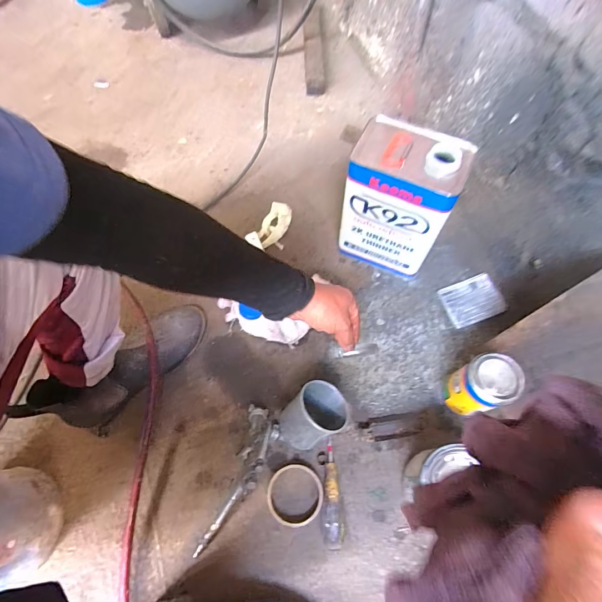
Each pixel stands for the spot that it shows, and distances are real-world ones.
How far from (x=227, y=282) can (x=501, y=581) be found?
1.068 ft

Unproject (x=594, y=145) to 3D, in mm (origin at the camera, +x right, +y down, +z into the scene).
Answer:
(372, -197, 462)

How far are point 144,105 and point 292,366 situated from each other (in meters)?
0.834

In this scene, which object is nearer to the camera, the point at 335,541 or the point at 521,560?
the point at 521,560

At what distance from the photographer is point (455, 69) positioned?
26.60 inches

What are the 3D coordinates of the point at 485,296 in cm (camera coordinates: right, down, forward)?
(35.4, -0.8, 69.8)

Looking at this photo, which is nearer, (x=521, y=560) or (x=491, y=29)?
(x=521, y=560)

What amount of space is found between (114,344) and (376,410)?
0.427 metres

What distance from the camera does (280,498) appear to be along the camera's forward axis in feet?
1.877

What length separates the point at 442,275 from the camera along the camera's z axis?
2.404 feet

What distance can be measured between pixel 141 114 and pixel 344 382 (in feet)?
2.891

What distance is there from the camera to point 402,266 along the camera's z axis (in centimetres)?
69.1

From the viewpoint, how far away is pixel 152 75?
1.042 m

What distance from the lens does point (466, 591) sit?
11.0 cm

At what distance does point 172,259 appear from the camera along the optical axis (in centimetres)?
35.2

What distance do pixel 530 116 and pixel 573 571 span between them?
0.638m

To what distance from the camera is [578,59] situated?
0.458 metres

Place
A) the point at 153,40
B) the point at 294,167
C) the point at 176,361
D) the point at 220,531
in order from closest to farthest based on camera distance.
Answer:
1. the point at 220,531
2. the point at 176,361
3. the point at 294,167
4. the point at 153,40

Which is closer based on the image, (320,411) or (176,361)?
(320,411)

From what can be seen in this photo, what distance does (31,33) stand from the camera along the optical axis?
3.821 feet

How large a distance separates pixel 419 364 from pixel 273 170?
544mm

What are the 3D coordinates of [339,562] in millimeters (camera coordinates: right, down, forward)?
(56, 388, 541)

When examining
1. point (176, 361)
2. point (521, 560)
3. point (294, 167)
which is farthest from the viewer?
point (294, 167)
